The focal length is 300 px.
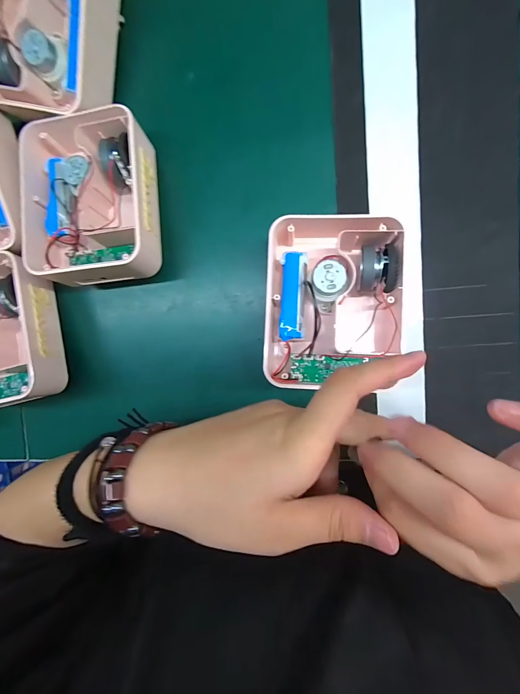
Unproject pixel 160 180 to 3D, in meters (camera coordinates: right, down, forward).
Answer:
(-0.090, -0.149, 0.269)

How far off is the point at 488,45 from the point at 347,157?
0.127 metres

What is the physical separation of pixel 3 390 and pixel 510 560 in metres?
0.369

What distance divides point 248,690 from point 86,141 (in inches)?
14.15

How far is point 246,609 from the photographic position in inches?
6.13

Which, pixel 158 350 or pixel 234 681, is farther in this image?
pixel 158 350

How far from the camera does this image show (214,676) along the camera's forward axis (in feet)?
0.442

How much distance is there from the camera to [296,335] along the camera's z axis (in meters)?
0.233

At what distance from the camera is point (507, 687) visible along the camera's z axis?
0.141m

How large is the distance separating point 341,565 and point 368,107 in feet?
1.095

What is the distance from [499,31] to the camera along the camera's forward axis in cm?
22.8

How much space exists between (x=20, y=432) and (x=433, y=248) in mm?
435

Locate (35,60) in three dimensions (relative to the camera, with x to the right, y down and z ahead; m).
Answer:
(-0.177, -0.226, 0.236)

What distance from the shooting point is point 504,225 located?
0.786ft

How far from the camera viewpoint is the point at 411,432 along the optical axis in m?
0.121

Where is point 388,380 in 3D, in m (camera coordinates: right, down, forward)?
(0.058, 0.015, 0.136)

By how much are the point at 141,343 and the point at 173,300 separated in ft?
0.190

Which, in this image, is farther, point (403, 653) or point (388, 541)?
point (403, 653)

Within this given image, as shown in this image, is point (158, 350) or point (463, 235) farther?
point (158, 350)

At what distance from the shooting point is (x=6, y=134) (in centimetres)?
25.8

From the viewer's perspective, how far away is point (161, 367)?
308 millimetres

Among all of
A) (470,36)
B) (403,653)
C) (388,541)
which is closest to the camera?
(388,541)

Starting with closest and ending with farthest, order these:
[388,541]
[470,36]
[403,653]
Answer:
[388,541] < [403,653] < [470,36]
